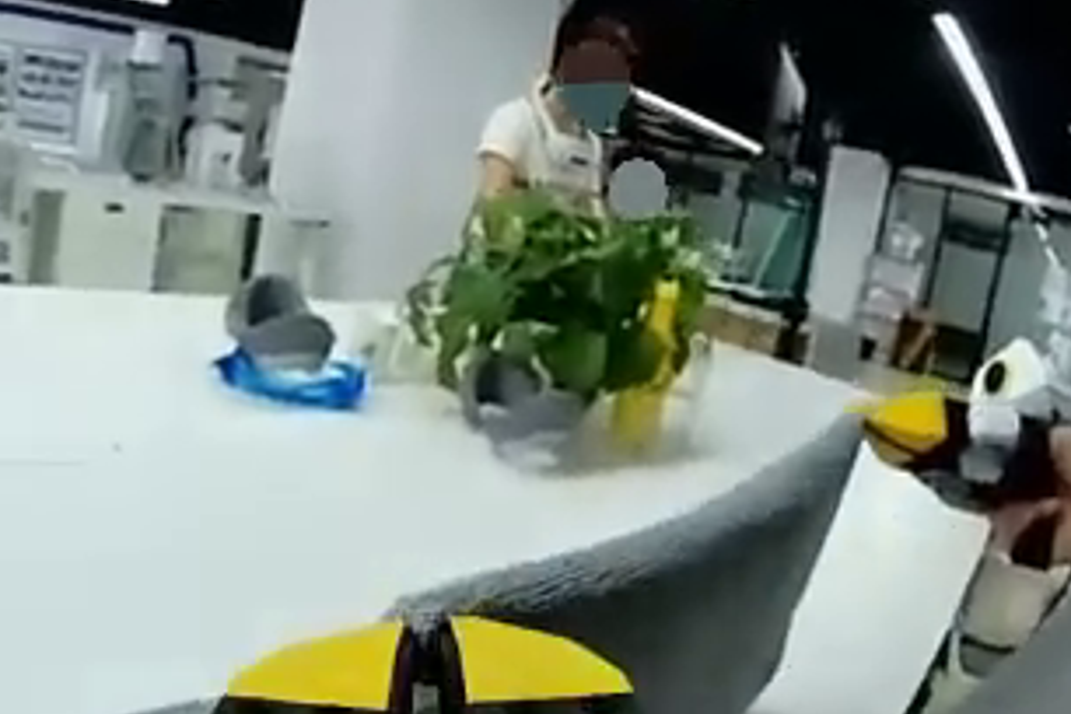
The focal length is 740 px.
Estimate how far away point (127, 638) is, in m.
0.356
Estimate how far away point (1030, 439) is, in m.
0.321
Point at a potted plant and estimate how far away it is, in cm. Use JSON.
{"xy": [561, 306], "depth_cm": 85.5}
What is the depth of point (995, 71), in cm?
374.2
